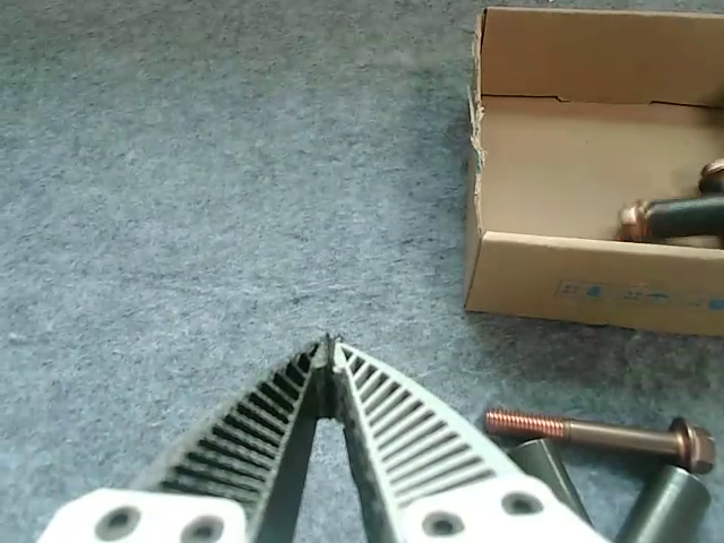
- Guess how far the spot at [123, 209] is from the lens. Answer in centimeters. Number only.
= 26.8
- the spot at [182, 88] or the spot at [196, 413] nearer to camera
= spot at [196, 413]
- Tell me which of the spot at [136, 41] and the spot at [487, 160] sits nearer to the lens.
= spot at [487, 160]
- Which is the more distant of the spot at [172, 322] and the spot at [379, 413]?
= spot at [172, 322]
